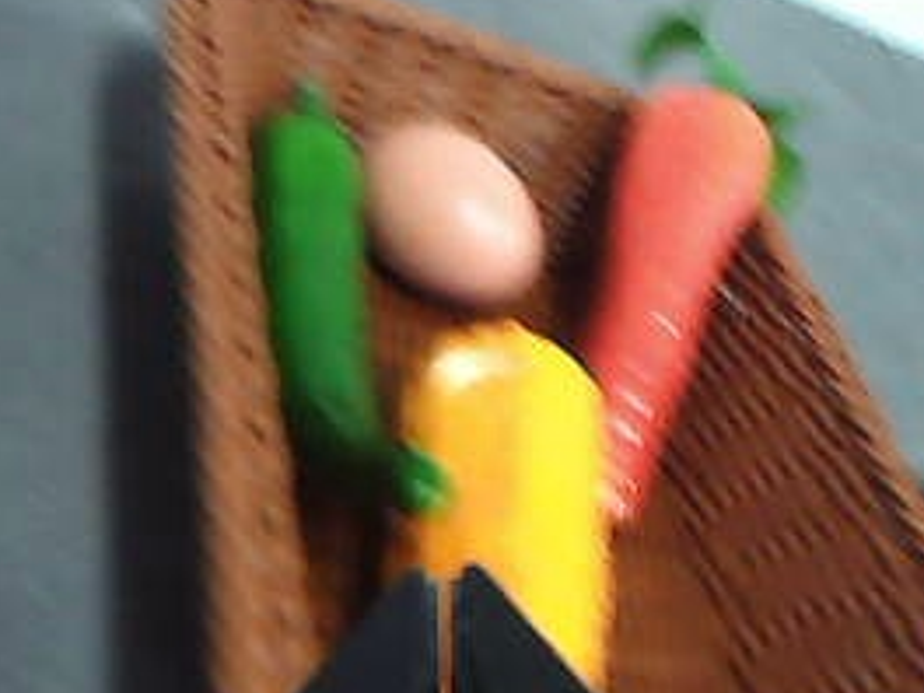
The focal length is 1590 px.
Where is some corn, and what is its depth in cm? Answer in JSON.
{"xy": [512, 481], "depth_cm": 33.0}
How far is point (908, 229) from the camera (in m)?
0.700
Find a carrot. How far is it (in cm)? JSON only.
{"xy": [670, 232], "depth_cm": 43.9}
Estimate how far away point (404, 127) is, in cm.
44.4
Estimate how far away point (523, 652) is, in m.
0.105
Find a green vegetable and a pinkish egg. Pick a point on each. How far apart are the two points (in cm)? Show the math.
Green vegetable: at (320, 295), depth ≈ 38.0 cm
Pinkish egg: at (456, 208), depth ≈ 42.6 cm
Offset in the image plane ≈ 3.9 cm
Depth offset = 42.6 − 38.0 = 4.6 cm
Straight-line distance = √(offset in the image plane² + depth offset²) = √(3.9² + 4.6²) = 6.0 cm
